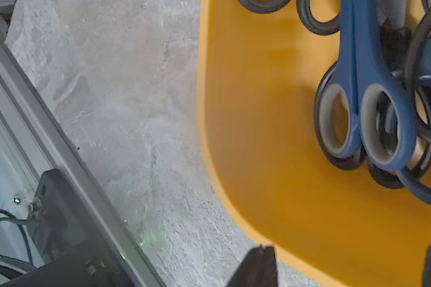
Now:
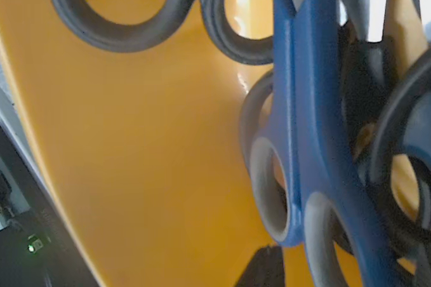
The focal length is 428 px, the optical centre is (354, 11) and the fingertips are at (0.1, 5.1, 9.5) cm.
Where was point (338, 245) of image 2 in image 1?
[380, 117]
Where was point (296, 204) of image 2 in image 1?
[355, 111]
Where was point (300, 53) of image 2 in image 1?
[358, 16]
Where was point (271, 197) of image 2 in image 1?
[332, 124]
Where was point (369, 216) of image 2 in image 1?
[404, 94]
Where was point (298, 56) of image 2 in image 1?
[356, 18]
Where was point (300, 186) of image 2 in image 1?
[358, 94]
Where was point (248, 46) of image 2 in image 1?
[322, 23]
